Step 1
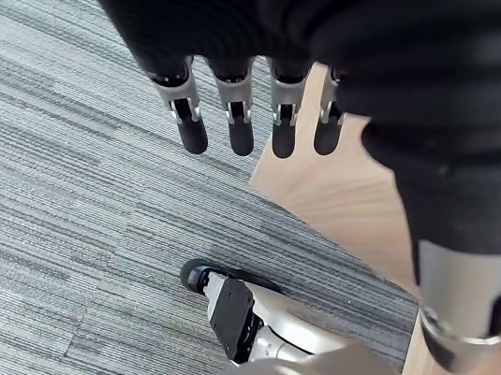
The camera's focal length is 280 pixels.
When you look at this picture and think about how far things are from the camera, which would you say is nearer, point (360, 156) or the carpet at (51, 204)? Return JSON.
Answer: {"result": "point (360, 156)"}
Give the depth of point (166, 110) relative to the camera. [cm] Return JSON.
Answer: {"result_cm": 58.5}
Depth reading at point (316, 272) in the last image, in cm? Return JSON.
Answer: {"result_cm": 54.8}
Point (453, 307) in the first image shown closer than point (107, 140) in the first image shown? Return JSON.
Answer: {"result": true}
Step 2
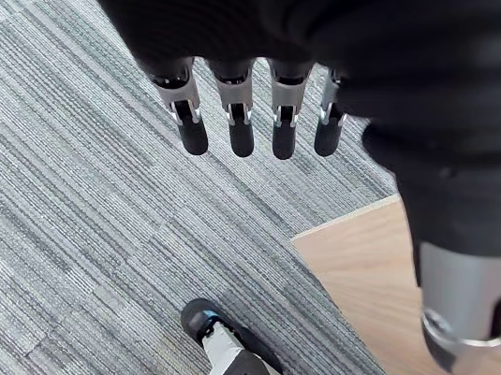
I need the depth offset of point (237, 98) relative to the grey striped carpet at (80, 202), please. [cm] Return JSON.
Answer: {"result_cm": -35.2}
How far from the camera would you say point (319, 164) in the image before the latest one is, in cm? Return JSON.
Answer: {"result_cm": 26.1}
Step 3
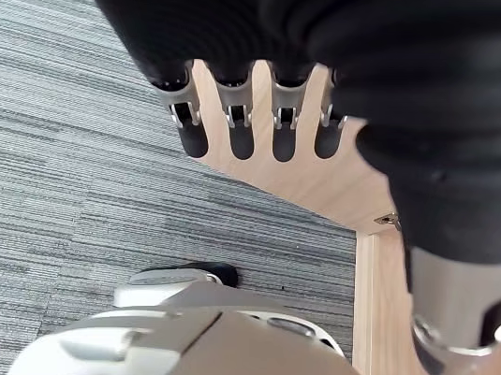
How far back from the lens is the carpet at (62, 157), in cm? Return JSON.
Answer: {"result_cm": 61.2}
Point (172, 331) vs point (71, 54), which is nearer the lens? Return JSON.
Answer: {"result": "point (172, 331)"}
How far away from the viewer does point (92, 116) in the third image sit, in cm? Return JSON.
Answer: {"result_cm": 65.5}
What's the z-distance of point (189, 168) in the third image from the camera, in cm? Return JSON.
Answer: {"result_cm": 65.5}
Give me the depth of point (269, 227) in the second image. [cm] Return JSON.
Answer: {"result_cm": 51.9}
